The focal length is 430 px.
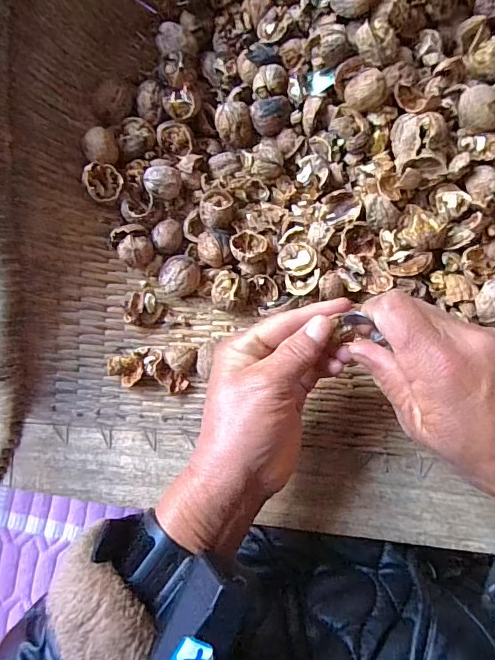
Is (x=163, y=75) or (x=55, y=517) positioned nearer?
(x=163, y=75)

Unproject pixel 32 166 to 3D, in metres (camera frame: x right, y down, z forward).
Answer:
(-0.173, -0.132, 0.344)

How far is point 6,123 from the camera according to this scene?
0.326m

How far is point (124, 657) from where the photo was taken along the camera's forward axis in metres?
0.208

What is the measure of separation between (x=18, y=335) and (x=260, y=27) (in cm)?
33.0

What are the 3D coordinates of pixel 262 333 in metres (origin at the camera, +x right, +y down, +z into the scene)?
(0.009, 0.002, 0.263)

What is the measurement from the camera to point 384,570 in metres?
0.300

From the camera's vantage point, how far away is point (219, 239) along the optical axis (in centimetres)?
35.7

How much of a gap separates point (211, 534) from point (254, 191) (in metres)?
0.274

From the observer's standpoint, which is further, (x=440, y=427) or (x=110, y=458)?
(x=110, y=458)

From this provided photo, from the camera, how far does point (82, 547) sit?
0.779ft

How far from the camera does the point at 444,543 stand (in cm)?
28.7

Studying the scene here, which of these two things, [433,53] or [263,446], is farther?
[433,53]

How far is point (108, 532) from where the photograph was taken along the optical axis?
0.233 m

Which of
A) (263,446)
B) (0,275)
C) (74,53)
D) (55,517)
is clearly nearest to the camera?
(263,446)

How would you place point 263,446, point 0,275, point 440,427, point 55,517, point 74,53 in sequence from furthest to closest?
1. point 55,517
2. point 74,53
3. point 0,275
4. point 263,446
5. point 440,427

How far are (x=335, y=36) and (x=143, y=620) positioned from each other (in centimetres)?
41.2

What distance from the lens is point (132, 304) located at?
36.6 cm

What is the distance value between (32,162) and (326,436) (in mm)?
316

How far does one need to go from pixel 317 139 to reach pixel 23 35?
0.799 ft

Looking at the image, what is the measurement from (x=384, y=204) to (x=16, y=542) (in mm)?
488

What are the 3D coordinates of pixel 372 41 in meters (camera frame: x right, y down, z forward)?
(0.098, -0.226, 0.335)

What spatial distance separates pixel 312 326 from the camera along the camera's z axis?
0.843 feet
